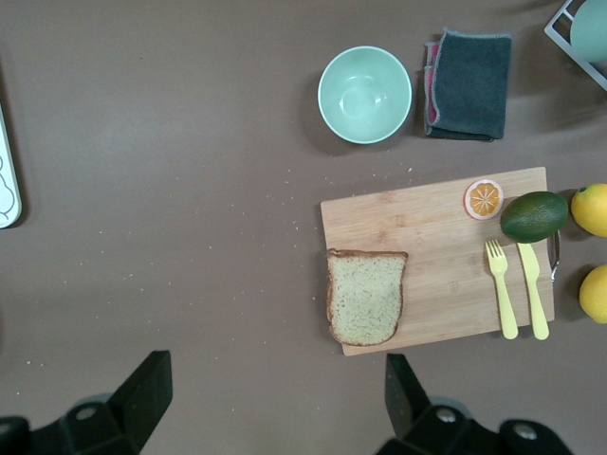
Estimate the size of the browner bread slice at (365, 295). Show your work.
Actual size ≈ 14.2 cm
Edge pixels: (363, 345), (367, 251)
Size in pixels = √((367 - 363)² + (345 - 251)²) = 94 px
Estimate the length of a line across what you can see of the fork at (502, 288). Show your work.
Actual size ≈ 15.5 cm
Edge pixels: (493, 240), (513, 338)
Size in pixels = √((513 - 493)² + (338 - 240)²) = 100 px
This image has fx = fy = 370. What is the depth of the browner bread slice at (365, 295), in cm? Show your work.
Depth = focal length × actual size / size in pixels = 370 × 14.2 / 94 = 55.9 cm
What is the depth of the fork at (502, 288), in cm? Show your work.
Depth = focal length × actual size / size in pixels = 370 × 15.5 / 100 = 57.4 cm
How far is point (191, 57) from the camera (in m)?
0.503
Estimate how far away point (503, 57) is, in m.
0.497
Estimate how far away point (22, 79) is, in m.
0.502
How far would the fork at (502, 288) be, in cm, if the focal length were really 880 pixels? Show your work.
Depth = focal length × actual size / size in pixels = 880 × 15.5 / 100 = 136.4 cm
